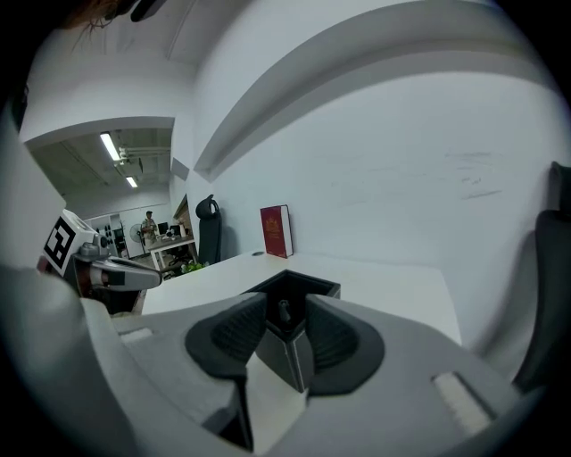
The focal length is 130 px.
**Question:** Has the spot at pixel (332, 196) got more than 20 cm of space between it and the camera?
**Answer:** yes

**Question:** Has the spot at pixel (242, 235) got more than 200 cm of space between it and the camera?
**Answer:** no

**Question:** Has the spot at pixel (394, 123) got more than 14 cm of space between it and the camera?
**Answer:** yes

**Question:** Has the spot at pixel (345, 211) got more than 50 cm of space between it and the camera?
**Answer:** no

